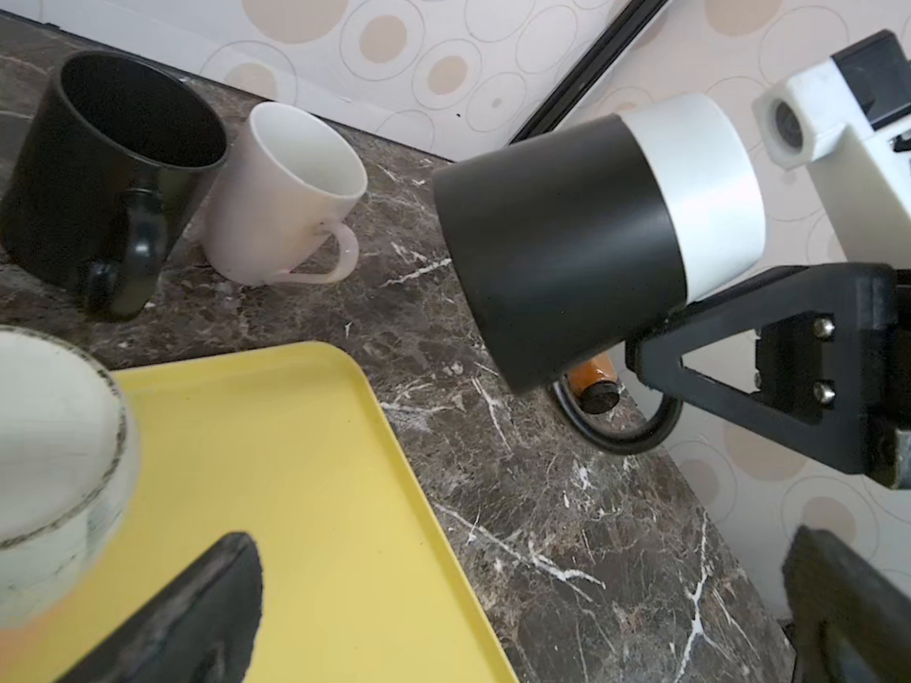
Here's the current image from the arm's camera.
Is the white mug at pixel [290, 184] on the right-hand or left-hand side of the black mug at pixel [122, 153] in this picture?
Right.
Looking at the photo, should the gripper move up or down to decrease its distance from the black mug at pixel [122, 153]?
Up.
